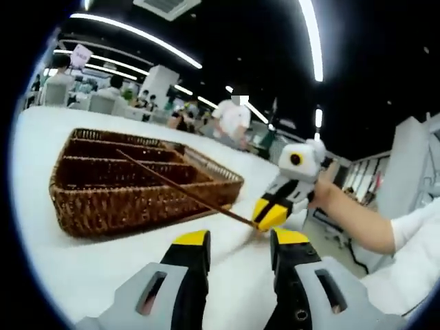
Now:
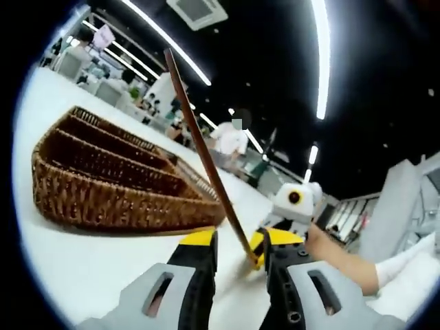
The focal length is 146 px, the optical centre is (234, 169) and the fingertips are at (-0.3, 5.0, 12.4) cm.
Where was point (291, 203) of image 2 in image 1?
[293, 164]
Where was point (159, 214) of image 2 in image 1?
[176, 203]
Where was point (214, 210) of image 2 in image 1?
[227, 188]
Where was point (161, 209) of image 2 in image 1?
[177, 198]
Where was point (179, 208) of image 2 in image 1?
[193, 194]
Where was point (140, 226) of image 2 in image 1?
[161, 218]
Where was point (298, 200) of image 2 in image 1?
[300, 161]
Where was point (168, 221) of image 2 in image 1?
[186, 208]
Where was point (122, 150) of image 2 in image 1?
[130, 154]
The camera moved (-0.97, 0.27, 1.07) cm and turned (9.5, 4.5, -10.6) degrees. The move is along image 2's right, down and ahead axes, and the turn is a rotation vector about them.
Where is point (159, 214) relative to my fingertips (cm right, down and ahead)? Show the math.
Match in image 1: (176, 203)
Lens distortion: too large to triangulate
Depth by eye ≈ 14.7 cm
Right of the camera ≈ -8.7 cm
Down from the camera ≈ 5.1 cm
From the fingertips = (right, down, depth) − fingertips = (-8.7, 5.1, 14.7) − (-0.3, 5.0, 12.4) = (-8.4, 0.1, 2.3) cm
Between the fingers? no
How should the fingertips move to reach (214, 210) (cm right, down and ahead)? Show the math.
Match in image 1: (227, 188)
Lens distortion: small
Corrected for the turn = (227, 188) rotated by (-9.5, -4.5, 10.6) degrees = (209, 211)
Disparity in x = 209 − 214 = -5 px, too small to triangulate
Depth by eye ≈ 24.6 cm
Right of the camera ≈ -3.5 cm
Down from the camera ≈ 7.0 cm
From the fingertips = (right, down, depth) − fingertips = (-3.5, 7.0, 24.6) − (-0.3, 5.0, 12.4) = (-3.2, 2.0, 12.2) cm
Between the fingers? no
